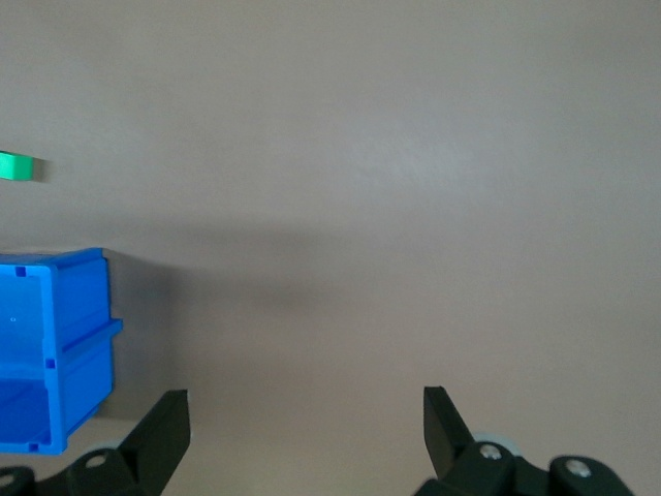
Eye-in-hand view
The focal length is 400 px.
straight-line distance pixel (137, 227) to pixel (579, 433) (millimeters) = 771
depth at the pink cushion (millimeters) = not in frame
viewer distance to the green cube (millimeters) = 575
